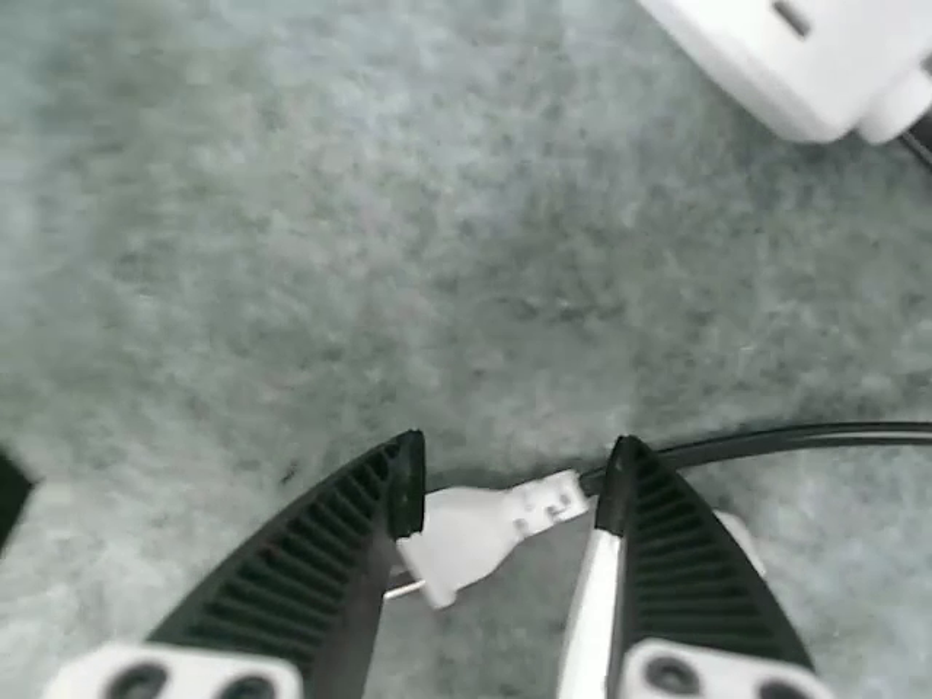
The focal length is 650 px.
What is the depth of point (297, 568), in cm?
9.1
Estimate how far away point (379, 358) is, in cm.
13.9
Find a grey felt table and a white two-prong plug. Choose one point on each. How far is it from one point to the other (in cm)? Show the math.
Grey felt table: pixel (217, 219), depth ≈ 13.6 cm
White two-prong plug: pixel (487, 526), depth ≈ 13.9 cm
Gap in the image plane ≈ 8.5 cm
Depth gap = 13.9 - 13.6 = 0.3 cm
Distance = √(gap in the image plane² + depth gap²) = √(8.5² + 0.3²) = 8.5 cm
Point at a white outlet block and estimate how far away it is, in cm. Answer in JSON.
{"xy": [785, 57], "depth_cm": 9.3}
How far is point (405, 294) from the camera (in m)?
0.134
